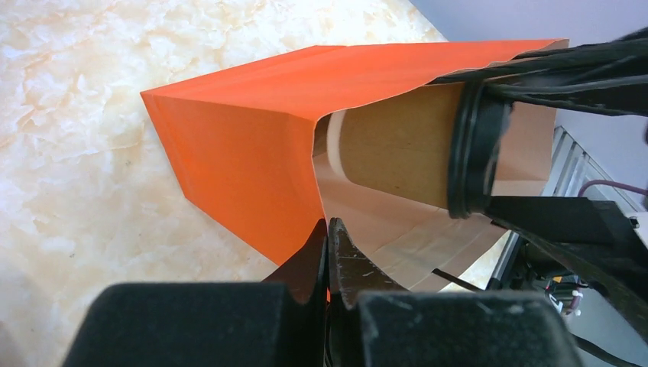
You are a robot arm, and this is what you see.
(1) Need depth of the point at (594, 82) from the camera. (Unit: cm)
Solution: 13.6 cm
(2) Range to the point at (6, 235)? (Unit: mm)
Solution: 288 mm
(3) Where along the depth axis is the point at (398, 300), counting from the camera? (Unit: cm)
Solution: 3.3 cm
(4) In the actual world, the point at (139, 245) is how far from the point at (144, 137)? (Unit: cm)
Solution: 11.7 cm
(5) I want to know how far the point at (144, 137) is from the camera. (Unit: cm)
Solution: 35.8 cm
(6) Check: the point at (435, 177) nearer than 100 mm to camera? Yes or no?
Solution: no
